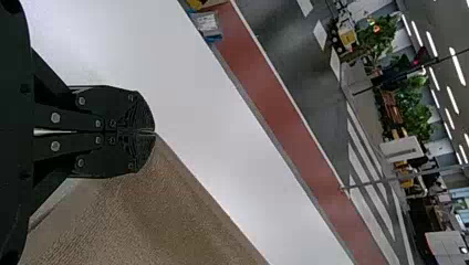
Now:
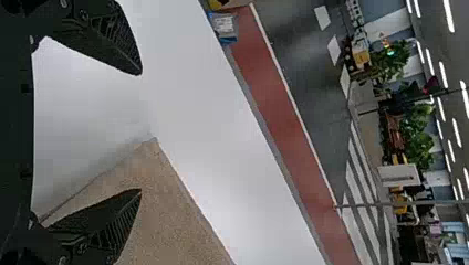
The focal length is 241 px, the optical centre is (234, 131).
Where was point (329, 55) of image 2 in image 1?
[315, 40]
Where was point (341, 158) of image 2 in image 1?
[341, 140]
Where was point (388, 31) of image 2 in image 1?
[372, 8]
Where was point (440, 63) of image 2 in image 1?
[427, 33]
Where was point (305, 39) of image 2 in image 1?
[290, 27]
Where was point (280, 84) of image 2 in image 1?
[271, 75]
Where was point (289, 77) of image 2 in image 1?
[279, 68]
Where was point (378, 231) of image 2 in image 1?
[389, 206]
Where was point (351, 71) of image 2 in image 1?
[340, 53]
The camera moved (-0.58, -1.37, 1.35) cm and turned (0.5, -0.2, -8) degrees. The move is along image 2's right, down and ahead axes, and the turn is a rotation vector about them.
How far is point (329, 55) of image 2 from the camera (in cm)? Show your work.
In image 1: (315, 40)
Lens distortion: small
With the camera's turn undone = (315, 40) rotated by (-0.5, 0.2, 8) degrees = (327, 54)
Parallax in x = 327 − 329 = -2 px, too small to triangulate
Depth ≈ 573.8 cm
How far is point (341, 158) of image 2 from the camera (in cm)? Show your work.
In image 1: (341, 140)
Lens distortion: small
With the camera's turn undone = (341, 140) rotated by (-0.5, 0.2, 8) degrees = (340, 157)
Parallax in x = 340 − 341 = -1 px, too small to triangulate
Depth ≈ 431.0 cm
